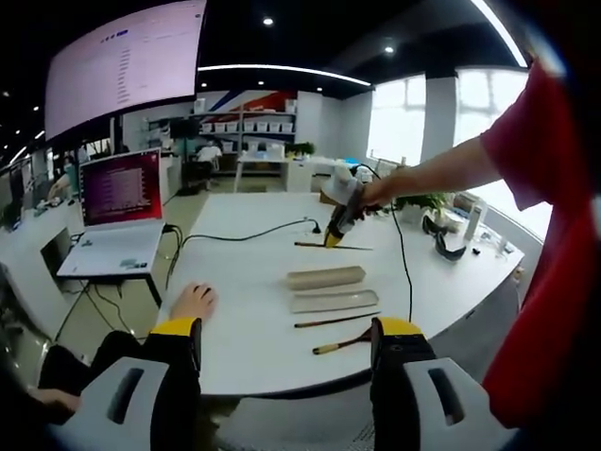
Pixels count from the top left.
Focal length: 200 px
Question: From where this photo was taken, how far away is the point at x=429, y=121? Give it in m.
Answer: approx. 2.35 metres

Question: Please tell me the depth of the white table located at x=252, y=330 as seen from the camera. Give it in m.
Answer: approx. 0.39 metres

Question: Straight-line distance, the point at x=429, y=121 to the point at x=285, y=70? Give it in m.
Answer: approx. 3.86 metres

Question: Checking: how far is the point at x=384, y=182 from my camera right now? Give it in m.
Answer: approx. 0.41 metres

